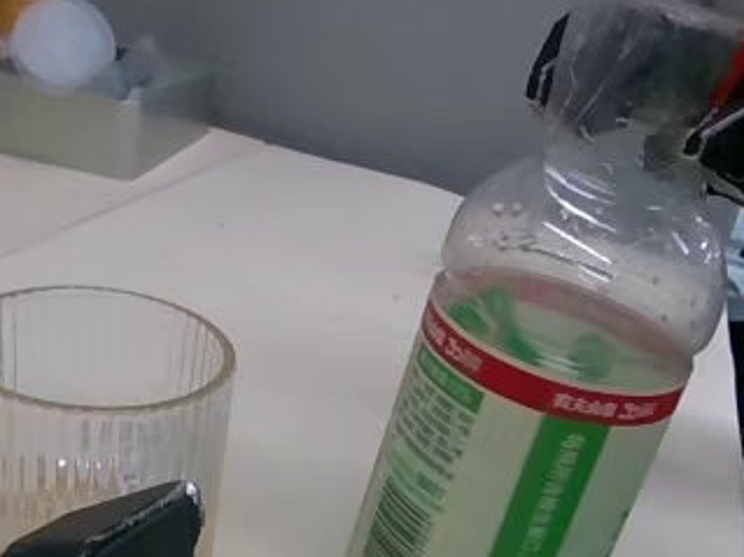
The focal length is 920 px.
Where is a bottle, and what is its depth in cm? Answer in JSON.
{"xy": [577, 297], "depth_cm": 17.6}
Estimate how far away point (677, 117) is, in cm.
17.5
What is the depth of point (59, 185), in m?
0.579
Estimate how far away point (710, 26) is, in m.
0.164
